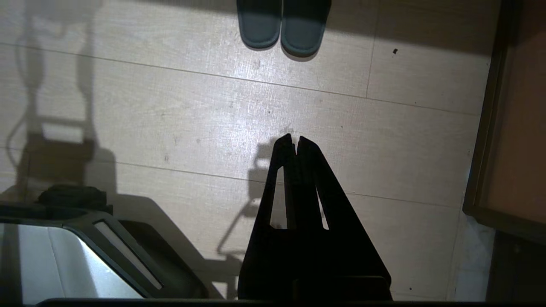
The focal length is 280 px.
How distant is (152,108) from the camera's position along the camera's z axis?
538 mm

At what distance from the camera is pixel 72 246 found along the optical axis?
0.30m

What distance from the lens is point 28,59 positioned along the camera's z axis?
521mm

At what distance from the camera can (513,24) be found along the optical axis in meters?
0.53

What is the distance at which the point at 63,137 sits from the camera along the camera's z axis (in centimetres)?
53.2

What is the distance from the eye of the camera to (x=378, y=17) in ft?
1.80

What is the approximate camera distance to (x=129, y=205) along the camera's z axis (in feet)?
1.79

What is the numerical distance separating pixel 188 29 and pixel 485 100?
2.026 feet

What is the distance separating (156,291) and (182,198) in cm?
22.5

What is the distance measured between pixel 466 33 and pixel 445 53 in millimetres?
62

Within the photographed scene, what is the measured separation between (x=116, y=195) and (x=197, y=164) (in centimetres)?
17.2

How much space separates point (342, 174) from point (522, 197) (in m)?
0.30

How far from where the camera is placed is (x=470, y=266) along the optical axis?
1.900 ft

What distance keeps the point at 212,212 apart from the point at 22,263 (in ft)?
0.96

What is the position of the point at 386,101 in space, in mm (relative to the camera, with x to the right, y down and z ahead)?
(226, -107, 560)

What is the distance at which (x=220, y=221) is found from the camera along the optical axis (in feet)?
1.82

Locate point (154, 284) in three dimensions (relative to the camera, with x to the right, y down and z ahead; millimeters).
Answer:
(-153, 166, 348)

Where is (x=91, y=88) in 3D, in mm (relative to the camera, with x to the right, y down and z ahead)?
(-357, -126, 530)
